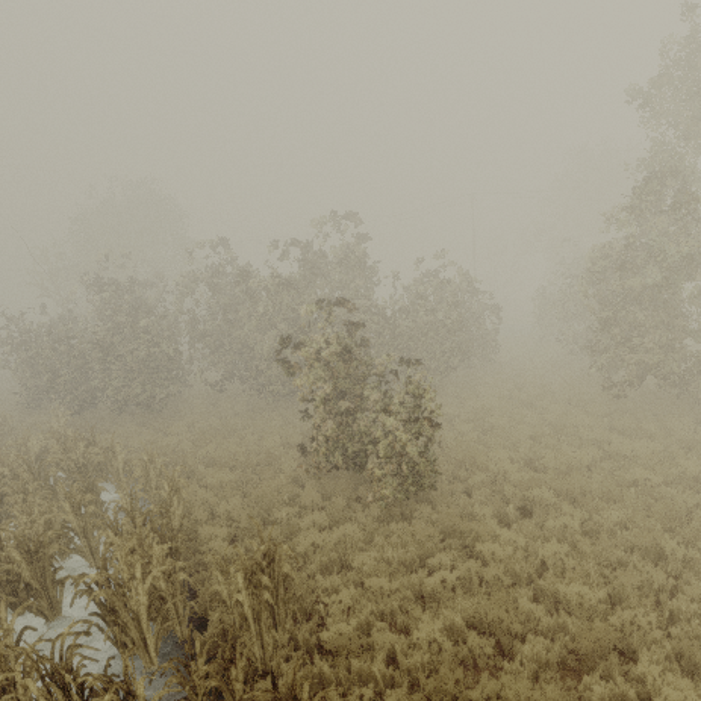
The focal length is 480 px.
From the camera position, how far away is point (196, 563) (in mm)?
9020

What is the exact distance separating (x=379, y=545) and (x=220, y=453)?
7.04 m

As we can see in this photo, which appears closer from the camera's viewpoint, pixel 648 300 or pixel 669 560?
pixel 669 560

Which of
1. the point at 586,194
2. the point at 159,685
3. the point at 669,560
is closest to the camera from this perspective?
the point at 159,685

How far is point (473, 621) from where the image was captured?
6588mm

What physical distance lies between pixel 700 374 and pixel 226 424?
50.4ft

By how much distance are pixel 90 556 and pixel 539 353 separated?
22526 millimetres

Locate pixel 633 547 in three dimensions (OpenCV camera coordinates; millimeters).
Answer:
(4881, 3401, 7975)

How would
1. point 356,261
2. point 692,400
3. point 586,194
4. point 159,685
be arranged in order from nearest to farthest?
point 159,685 → point 692,400 → point 356,261 → point 586,194

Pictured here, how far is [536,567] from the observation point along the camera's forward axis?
25.2 ft

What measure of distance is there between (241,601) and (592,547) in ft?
18.2

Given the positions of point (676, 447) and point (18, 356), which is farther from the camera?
point (18, 356)

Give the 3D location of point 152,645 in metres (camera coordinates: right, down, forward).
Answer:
(-2.71, 4.06, 6.56)

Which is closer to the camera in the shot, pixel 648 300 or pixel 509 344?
pixel 648 300

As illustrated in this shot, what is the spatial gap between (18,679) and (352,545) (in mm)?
5303

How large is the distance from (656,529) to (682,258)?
864cm

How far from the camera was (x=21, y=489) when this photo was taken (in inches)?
420

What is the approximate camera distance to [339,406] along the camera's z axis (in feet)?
36.7

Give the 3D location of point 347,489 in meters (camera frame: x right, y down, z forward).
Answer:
(-0.05, 3.11, 10.61)

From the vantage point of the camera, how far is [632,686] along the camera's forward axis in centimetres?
528
